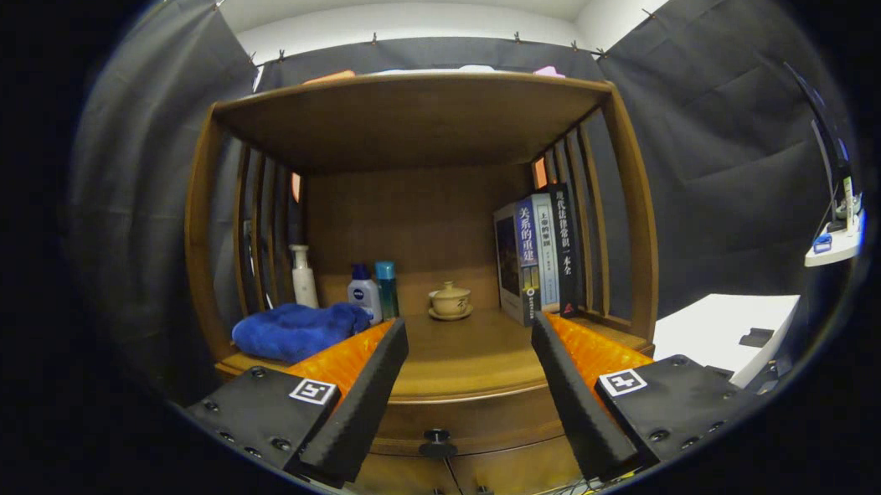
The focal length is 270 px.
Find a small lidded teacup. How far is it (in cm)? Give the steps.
Position in the image: (449, 301)
Edge pixels: (429, 301), (470, 301)
Apparent span = 470 - 429 = 41 px
Physical span ≈ 7.4 cm
Depth = focal length × physical span / apparent span = 270 × 7.4 / 41 = 48.7 cm
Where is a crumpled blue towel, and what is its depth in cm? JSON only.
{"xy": [296, 330], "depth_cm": 25.2}
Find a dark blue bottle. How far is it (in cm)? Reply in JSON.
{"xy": [363, 290], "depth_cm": 45.2}
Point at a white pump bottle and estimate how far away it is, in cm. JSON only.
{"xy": [305, 276], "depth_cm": 43.0}
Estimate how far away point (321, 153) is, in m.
0.42
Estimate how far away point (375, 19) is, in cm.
123.6
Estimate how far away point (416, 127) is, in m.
0.38
